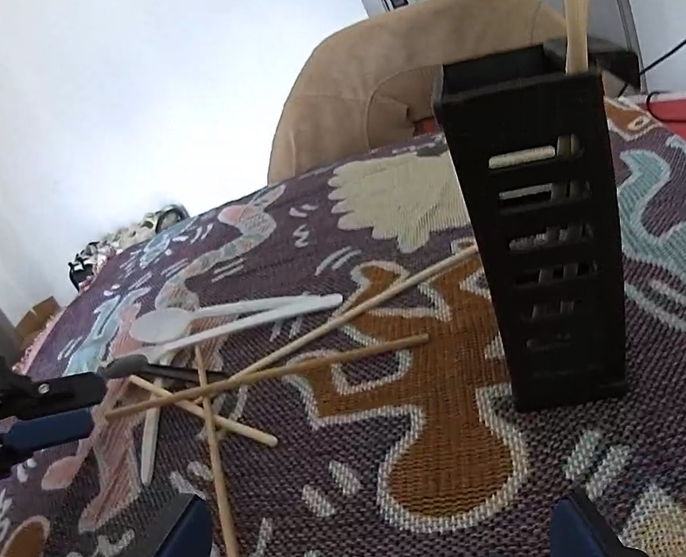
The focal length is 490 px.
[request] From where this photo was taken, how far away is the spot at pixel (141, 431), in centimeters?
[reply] approximately 27.4 cm
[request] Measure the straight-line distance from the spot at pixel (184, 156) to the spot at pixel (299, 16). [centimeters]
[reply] approximately 73.2 cm
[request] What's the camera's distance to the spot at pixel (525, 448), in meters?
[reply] approximately 0.163 m
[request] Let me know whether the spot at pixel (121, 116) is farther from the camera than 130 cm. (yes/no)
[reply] yes
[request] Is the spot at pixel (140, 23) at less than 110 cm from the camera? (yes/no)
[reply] no
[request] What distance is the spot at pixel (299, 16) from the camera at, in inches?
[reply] approximately 61.4 in
